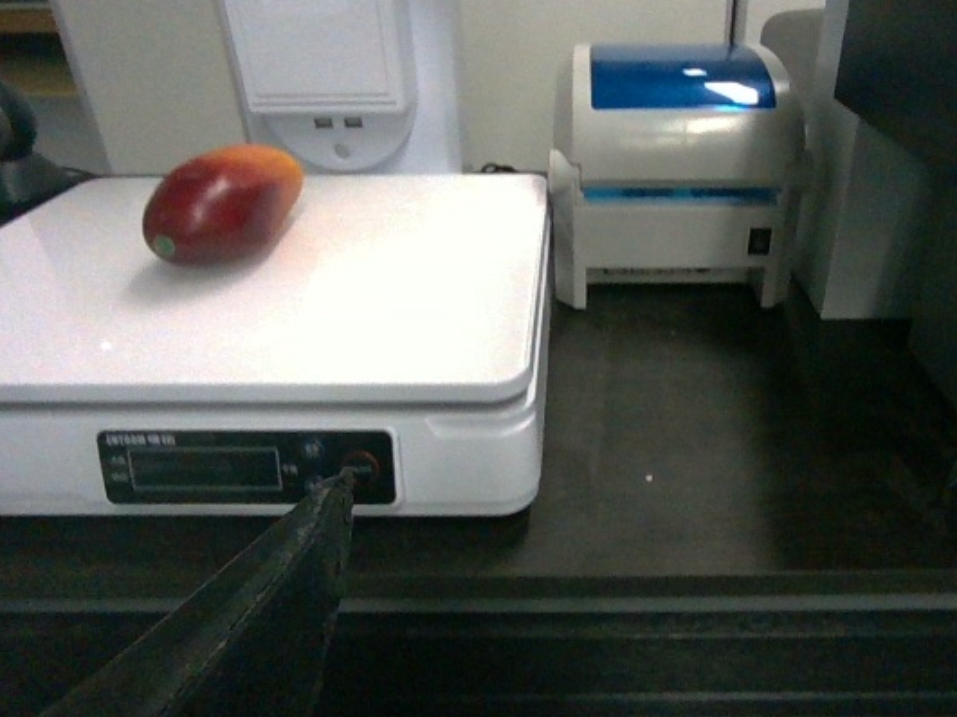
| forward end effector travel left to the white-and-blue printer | 41.3 centimetres |
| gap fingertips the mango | 35.4 centimetres |
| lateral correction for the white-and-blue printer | right: 5.6 centimetres |
